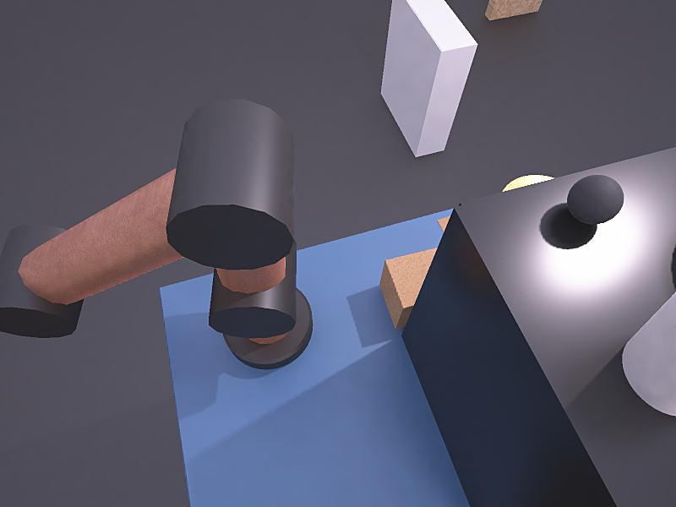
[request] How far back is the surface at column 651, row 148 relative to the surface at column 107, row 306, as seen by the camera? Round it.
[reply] roughly 16 inches
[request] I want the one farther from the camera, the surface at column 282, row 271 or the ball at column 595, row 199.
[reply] the surface at column 282, row 271
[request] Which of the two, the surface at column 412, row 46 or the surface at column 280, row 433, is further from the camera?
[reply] the surface at column 412, row 46
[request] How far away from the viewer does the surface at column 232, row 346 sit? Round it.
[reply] roughly 24 inches
